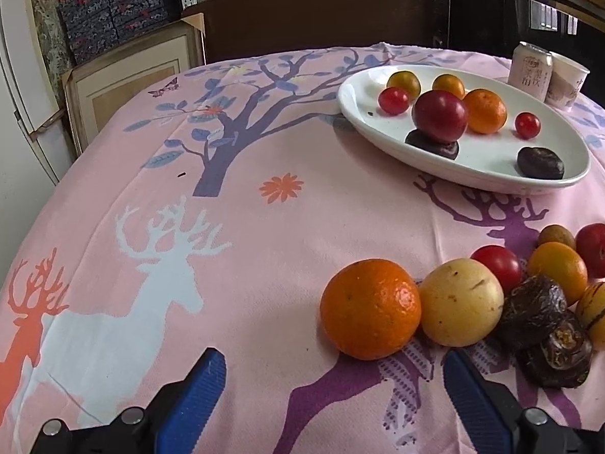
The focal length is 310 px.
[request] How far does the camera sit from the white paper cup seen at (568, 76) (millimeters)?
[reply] 296 millimeters
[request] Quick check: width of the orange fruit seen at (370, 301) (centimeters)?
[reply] 4.4 centimeters
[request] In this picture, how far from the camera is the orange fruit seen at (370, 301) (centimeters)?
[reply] 12.4 centimeters
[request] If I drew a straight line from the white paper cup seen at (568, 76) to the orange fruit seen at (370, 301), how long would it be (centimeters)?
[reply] 47.9 centimeters
